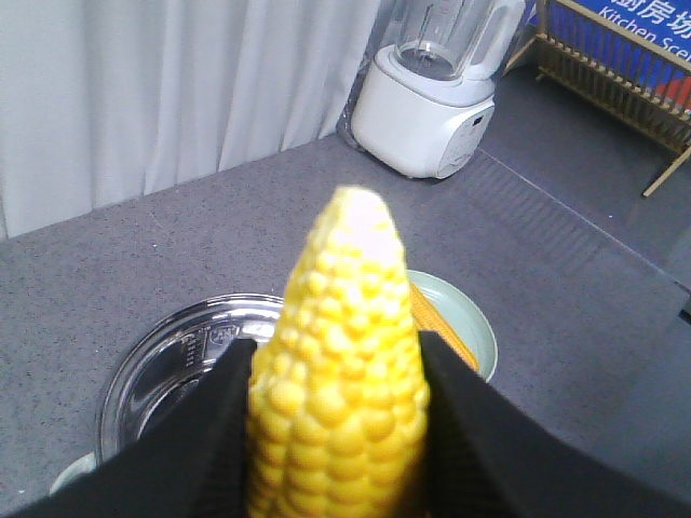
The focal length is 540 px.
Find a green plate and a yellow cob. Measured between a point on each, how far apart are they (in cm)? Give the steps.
Green plate: at (451, 302), depth ≈ 74.3 cm
Yellow cob: at (339, 391), depth ≈ 9.2 cm
Offset in the image plane ≈ 18.1 cm
Depth offset = 74.3 - 9.2 = 65.1 cm
Total distance = sqrt(offset in the image plane^2 + depth offset^2) = sqrt(18.1^2 + 65.1^2) = 67.6 cm
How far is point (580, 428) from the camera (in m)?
0.66
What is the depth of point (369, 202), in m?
0.10
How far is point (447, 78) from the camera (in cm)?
90.1
